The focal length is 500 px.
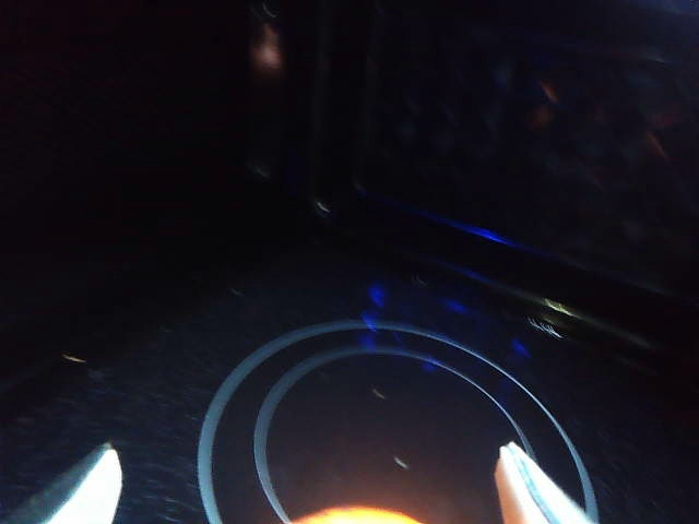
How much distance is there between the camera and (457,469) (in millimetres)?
211

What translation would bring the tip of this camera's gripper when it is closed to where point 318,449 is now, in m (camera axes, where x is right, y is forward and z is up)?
(-0.007, 0.113, -0.042)

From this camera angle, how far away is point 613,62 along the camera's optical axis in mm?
290

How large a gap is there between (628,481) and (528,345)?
0.094 metres

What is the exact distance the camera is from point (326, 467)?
0.662ft

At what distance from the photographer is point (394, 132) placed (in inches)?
15.30

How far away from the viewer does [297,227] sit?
389 millimetres

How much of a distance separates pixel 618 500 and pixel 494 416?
59 millimetres

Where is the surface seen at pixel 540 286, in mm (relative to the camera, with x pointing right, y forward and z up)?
(128, 345, -18)

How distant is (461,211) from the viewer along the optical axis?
0.384 m

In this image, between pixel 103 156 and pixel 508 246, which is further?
pixel 508 246

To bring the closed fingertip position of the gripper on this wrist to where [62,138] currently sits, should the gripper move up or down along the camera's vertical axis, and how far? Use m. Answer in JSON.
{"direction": "up", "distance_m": 0.093}

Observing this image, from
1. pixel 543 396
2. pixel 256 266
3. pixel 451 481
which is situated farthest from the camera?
pixel 256 266

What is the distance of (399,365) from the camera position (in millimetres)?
262

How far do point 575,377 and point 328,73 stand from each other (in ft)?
0.855

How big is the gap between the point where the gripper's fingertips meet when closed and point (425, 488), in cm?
12.4

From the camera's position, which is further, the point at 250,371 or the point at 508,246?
the point at 508,246

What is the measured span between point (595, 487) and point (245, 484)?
5.80 inches

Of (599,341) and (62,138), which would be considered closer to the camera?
(62,138)

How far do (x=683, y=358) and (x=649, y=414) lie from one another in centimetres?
6.6

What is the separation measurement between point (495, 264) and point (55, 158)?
278mm

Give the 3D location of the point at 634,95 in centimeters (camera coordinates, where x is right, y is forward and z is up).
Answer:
(16.3, 29.3, 9.7)

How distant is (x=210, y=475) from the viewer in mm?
191

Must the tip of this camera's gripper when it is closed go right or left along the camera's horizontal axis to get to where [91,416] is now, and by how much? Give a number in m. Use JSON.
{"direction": "left", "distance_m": 0.100}

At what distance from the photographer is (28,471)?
0.181 metres

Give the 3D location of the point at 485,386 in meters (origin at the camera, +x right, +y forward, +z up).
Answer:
(0.067, 0.259, -0.066)

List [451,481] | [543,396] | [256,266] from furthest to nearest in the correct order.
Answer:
[256,266] > [543,396] > [451,481]
